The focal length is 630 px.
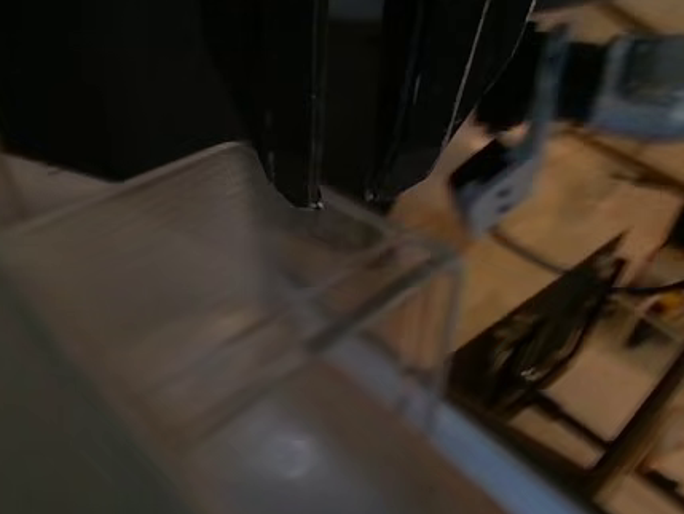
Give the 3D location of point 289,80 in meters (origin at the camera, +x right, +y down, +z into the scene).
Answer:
(-0.007, -0.022, 0.078)

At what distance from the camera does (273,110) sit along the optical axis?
8.2 cm

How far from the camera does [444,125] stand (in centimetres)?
8.7

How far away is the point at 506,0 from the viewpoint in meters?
0.07

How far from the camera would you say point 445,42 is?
7.7cm

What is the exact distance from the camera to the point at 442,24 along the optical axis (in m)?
0.07

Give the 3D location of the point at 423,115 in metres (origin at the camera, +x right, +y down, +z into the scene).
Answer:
(0.011, -0.019, 0.086)

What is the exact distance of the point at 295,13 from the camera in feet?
0.23

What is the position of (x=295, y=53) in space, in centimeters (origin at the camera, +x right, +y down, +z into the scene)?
(-0.6, -2.4, 7.6)

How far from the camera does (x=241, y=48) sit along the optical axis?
7.7 centimetres

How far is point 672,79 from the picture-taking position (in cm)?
38.7

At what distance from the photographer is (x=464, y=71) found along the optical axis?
0.262 ft
